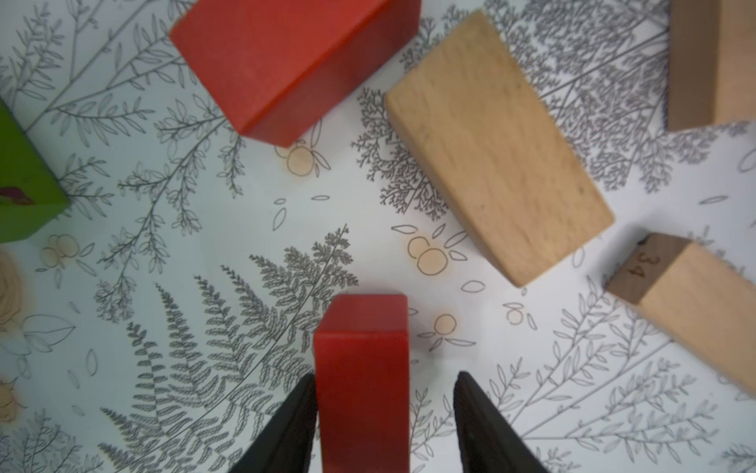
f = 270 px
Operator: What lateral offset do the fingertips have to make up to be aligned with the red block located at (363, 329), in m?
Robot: Left: 0.005 metres.
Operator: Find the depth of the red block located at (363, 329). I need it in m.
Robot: Around 0.077 metres.
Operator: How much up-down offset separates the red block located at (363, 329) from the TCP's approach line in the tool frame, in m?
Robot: Up: 0.030 metres.
